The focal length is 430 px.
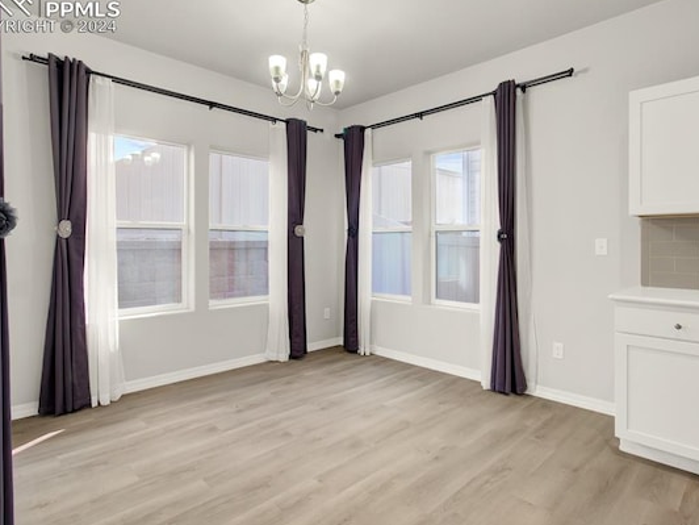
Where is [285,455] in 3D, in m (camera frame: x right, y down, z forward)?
(-0.37, 1.13, 2.56)

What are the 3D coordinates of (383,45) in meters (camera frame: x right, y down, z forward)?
(0.28, -1.77, 3.53)

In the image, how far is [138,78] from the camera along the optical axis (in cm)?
372

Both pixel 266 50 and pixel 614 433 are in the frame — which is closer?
pixel 614 433

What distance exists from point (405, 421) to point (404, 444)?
34 centimetres

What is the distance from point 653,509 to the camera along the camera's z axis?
76.1 inches

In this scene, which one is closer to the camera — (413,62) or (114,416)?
(114,416)

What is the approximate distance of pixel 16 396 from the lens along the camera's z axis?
10.5 ft

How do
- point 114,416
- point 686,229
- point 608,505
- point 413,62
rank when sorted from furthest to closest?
point 413,62, point 114,416, point 686,229, point 608,505

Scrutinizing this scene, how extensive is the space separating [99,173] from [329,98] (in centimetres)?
245

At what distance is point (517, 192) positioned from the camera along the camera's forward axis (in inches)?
139

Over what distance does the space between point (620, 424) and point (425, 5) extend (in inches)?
116

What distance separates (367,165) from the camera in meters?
4.78

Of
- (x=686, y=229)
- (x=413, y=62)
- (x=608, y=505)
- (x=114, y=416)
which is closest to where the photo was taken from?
(x=608, y=505)

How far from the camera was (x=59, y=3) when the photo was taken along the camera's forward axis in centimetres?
303

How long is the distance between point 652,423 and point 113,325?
3.74 metres

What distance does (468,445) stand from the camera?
2.63 m

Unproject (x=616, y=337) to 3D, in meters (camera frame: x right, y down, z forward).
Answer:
(1.56, 0.44, 2.44)

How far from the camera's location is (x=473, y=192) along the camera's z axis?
13.4ft

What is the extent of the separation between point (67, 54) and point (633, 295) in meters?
4.22

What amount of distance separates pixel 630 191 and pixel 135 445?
3.43 meters

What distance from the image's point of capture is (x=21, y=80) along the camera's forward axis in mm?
3181
